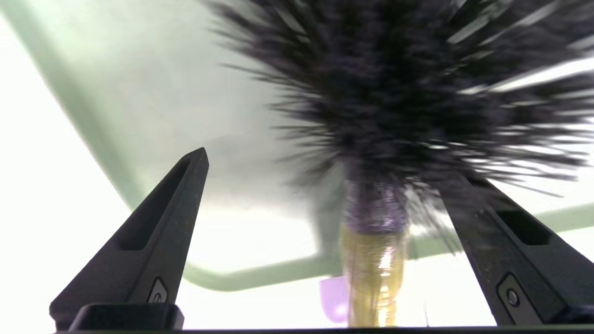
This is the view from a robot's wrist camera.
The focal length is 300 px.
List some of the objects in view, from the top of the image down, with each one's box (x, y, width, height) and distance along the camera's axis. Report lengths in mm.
black bristle brush: [213, 0, 381, 327]; 109 mm
purple plastic object: [319, 276, 30, 47]; 183 mm

